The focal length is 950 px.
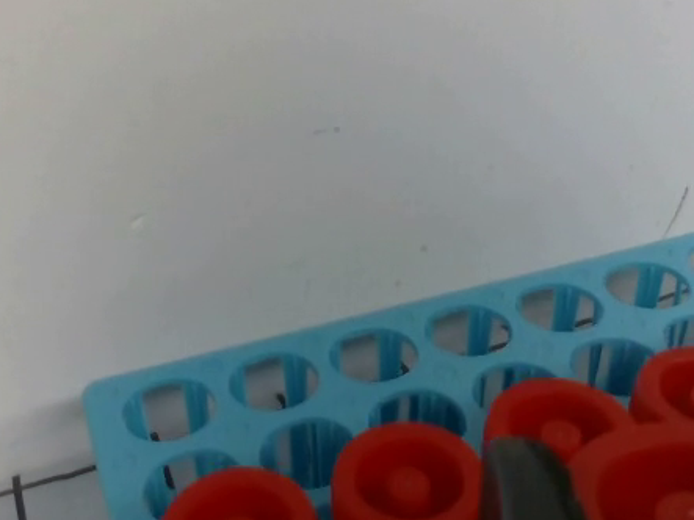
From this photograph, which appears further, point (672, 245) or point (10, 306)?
point (672, 245)

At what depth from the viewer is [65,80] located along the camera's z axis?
27.0 cm

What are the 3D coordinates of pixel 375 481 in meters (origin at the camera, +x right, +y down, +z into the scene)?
(0.005, 0.043, 0.185)

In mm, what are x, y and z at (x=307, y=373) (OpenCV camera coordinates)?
(-12, 36, 301)

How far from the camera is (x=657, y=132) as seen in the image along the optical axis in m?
0.382

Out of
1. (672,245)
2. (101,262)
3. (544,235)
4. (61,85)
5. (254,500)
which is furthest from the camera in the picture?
(544,235)

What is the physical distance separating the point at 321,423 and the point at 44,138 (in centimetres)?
11.6

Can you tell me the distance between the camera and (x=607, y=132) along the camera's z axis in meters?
0.370

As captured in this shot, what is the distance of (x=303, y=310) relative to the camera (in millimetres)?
351

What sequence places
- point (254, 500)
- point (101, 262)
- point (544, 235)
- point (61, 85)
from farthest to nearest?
point (544, 235) → point (101, 262) → point (61, 85) → point (254, 500)

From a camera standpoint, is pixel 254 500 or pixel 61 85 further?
pixel 61 85

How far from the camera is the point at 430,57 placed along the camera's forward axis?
0.318 m

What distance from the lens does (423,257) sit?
364 millimetres

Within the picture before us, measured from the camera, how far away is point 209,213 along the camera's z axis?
31.3 cm

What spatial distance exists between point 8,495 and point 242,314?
103 millimetres

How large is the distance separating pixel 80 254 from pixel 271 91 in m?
0.080

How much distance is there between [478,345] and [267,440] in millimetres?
94

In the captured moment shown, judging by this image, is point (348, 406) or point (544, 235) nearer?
point (348, 406)

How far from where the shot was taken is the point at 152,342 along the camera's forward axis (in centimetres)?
32.9

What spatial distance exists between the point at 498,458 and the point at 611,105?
0.915ft

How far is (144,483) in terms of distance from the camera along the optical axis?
0.820 ft

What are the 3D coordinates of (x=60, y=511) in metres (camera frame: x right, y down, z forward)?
(-0.099, 0.087, 0.325)

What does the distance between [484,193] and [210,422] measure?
5.73 inches
